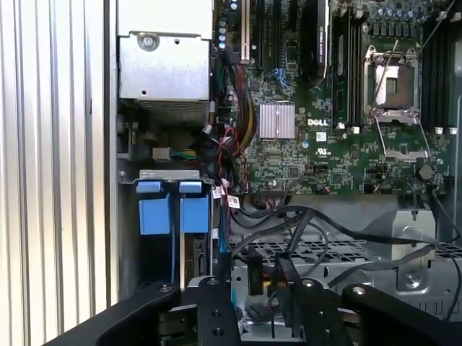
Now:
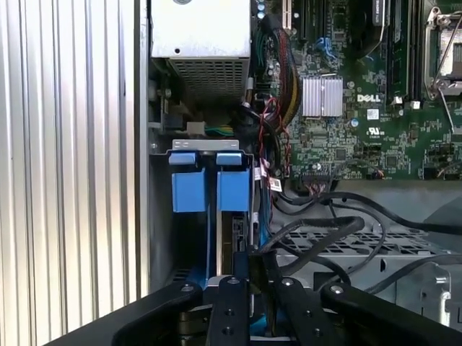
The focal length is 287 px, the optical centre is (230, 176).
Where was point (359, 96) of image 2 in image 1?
[309, 120]
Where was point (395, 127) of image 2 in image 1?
[340, 148]
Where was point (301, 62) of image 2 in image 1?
[258, 88]
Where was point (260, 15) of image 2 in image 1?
[221, 45]
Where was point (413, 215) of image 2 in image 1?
[355, 224]
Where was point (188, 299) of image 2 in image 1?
on the gripper
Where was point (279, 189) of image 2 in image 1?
[237, 206]
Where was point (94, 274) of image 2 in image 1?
[60, 289]
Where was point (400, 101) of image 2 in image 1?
[343, 126]
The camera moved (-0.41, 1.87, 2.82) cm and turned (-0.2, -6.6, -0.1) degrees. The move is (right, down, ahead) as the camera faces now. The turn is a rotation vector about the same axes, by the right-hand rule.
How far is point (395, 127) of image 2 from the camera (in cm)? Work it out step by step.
Same point in image 1: (340, 148)
Lens distortion: small
Without the rotation = (340, 148) rotated by (0.2, 6.6, 0.1) degrees = (380, 146)
Shift in y = 146 - 127 = 19 px
Pixels from centre = 146 - 176 = -30 px
Depth = (focal length × move down - pixels from centre × move ahead) / shift = (287 × 1.87 - (-30) × 2.82) / 19 = (536.69 - (-84.6)) / 19 = 621.29 / 19 = 32.7 cm
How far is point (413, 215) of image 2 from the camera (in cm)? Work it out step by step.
Same point in image 1: (355, 224)
Lens distortion: small
Without the rotation = (355, 224) rotated by (0.2, 6.6, 0.1) degrees = (396, 226)
Shift in x = 396 - 413 = -17 px
Pixels from centre = 396 - 230 = 166 px
Depth = (focal length × move right - pixels from centre × move ahead) / shift = (287 × (-0.41) - 166 × 2.82) / (-17) = (-117.67 - 468.12) / (-17) = -585.79 / (-17) = 34.5 cm
